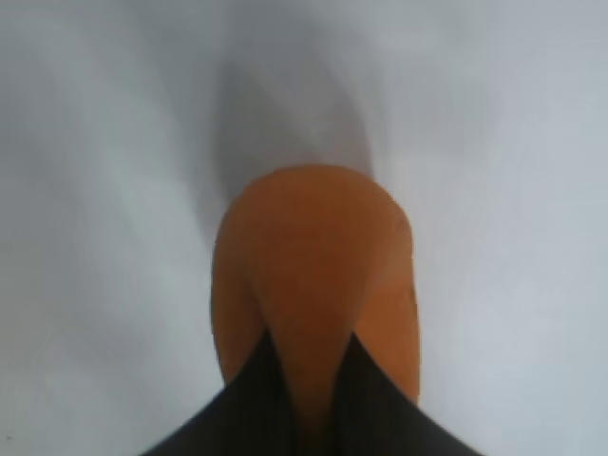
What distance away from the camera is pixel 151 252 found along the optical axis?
0.209m

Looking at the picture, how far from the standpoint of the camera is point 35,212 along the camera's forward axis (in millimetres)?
209

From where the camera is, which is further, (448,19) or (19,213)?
(19,213)

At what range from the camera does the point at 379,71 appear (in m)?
0.159

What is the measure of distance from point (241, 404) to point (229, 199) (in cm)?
12.0

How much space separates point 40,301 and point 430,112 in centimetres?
19.7

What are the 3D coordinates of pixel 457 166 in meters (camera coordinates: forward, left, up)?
(0.170, -0.052, 0.018)

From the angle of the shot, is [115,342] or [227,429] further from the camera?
[115,342]

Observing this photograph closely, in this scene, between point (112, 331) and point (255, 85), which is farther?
point (112, 331)

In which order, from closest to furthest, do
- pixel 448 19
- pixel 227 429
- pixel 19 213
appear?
pixel 227 429
pixel 448 19
pixel 19 213

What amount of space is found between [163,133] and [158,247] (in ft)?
0.170

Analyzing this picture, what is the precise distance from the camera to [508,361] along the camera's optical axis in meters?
0.206

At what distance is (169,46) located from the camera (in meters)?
0.166

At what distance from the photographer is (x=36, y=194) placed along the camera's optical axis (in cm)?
20.4

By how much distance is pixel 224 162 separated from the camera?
0.603 feet

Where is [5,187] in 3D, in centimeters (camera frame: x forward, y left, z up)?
(20.5, 12.6, 1.2)

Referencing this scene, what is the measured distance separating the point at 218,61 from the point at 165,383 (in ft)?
0.535

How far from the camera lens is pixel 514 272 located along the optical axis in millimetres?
186

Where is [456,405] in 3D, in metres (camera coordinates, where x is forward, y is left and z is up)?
(0.222, -0.067, -0.085)

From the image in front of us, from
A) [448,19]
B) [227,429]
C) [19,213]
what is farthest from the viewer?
[19,213]

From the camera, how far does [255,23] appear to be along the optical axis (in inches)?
6.22

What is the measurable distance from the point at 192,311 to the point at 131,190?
0.062 meters

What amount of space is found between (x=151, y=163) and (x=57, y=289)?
0.086m
